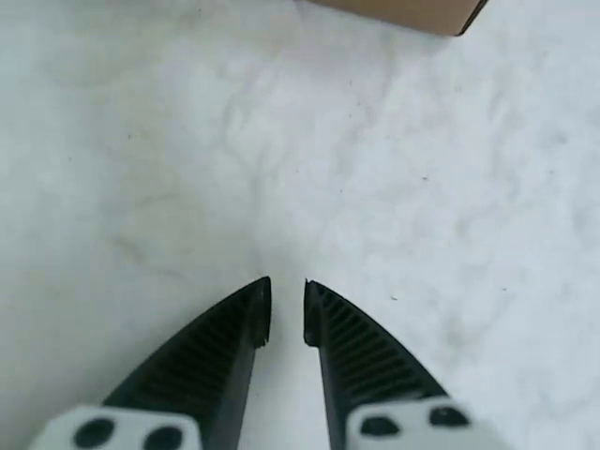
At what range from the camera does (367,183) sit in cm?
16.0

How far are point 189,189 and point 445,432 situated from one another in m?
0.116

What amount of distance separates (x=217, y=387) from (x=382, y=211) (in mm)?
94

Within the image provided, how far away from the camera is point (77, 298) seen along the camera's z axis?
0.150m

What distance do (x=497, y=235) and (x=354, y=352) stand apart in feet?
0.290

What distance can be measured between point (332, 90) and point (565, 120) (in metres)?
0.096

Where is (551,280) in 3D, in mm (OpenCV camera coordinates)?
(92, 21, 159)

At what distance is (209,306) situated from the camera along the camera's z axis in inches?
5.94

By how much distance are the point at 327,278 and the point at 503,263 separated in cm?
6.7

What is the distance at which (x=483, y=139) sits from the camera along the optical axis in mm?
166

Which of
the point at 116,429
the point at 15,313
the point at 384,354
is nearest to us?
the point at 116,429

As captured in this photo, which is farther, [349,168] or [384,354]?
[349,168]

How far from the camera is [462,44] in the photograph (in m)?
0.170

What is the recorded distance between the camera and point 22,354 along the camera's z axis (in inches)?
5.79

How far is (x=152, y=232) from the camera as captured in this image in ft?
0.500

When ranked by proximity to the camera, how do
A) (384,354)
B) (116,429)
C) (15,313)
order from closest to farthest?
(116,429), (384,354), (15,313)

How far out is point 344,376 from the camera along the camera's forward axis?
93mm

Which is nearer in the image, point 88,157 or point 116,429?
point 116,429

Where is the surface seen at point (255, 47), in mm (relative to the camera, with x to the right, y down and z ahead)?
(-20, -68, 162)

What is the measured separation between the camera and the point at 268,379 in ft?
0.483

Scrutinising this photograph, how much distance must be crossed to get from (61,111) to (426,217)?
13.9 centimetres

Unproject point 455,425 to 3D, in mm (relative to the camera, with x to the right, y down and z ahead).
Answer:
(26, 36, 76)

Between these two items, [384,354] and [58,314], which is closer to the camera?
[384,354]
